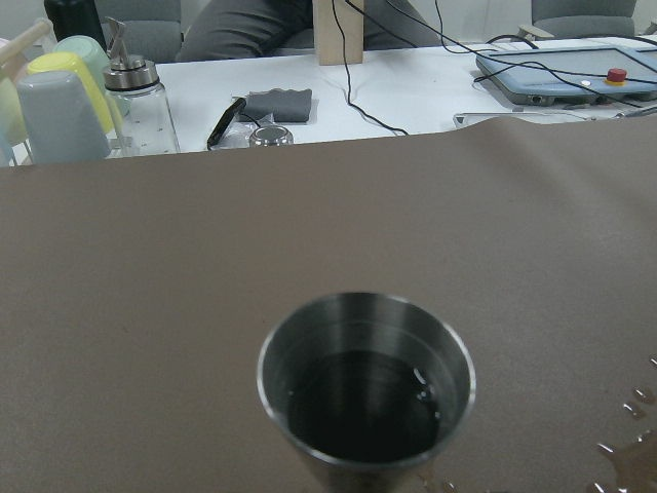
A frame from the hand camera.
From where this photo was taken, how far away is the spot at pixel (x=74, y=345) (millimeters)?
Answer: about 265 mm
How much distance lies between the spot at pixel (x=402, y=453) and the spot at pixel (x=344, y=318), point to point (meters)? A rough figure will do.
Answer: about 0.04 m
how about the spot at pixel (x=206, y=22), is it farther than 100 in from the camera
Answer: no
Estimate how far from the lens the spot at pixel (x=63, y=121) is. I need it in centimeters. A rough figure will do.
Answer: about 46 cm
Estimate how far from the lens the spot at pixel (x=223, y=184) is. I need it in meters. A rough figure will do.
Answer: about 0.40 m
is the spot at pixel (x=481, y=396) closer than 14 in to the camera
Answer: yes
